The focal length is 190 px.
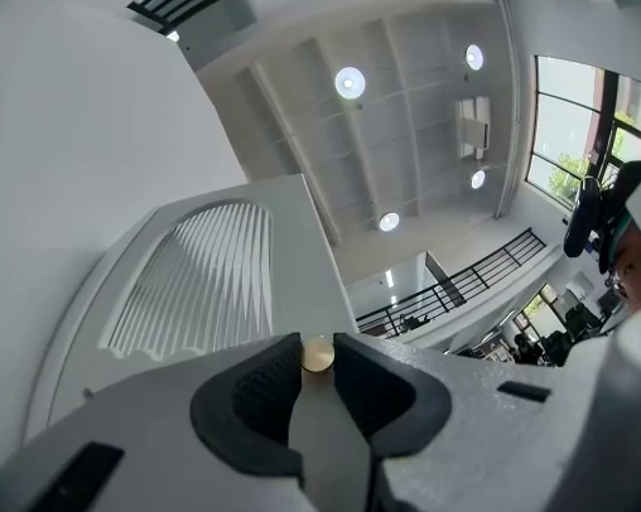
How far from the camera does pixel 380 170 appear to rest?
4.596 m

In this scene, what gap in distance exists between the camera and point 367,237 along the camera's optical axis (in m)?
6.089

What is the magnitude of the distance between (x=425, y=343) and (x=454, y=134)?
5382 mm

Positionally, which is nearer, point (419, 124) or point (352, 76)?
point (352, 76)

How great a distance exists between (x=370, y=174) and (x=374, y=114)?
59.40 inches

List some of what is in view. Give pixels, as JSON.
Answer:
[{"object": "knob", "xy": [318, 357]}]

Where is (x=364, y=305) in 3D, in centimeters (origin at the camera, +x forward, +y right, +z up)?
(658.1, 153.8, -177.2)

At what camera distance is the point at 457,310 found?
148.44 inches

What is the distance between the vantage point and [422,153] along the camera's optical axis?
434.3 centimetres

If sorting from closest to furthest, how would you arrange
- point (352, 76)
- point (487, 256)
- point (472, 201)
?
point (352, 76) → point (487, 256) → point (472, 201)

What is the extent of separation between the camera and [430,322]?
12.913ft

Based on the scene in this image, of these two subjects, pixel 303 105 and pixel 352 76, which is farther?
pixel 303 105

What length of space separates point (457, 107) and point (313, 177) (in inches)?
163.95

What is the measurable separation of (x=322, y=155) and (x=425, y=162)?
290.3 cm

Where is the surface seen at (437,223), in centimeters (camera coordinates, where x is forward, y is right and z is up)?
(563.4, 382.5, 100.7)

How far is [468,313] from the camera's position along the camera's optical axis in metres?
3.640

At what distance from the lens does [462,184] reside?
5125mm

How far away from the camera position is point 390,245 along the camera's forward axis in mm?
5898
